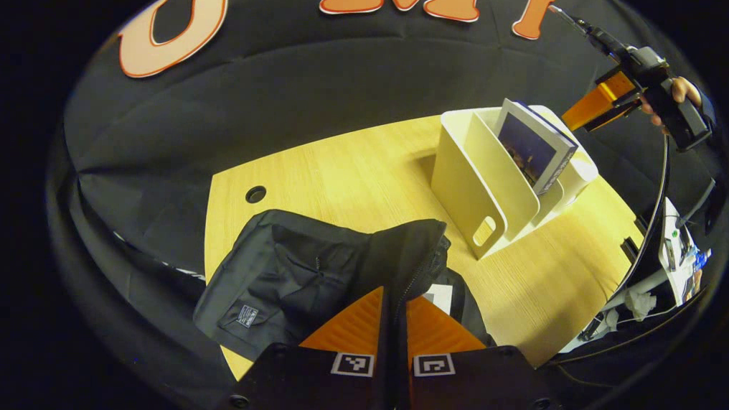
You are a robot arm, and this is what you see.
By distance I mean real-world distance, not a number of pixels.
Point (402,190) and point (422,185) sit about 5 cm from each other.
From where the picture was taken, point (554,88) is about 50 cm away.
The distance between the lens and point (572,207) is 43 cm.
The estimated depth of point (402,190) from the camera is 49 cm.
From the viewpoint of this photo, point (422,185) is 50 cm away.
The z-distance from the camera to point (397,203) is 47 cm.
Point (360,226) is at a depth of 44 cm.
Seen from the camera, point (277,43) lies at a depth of 30 cm.
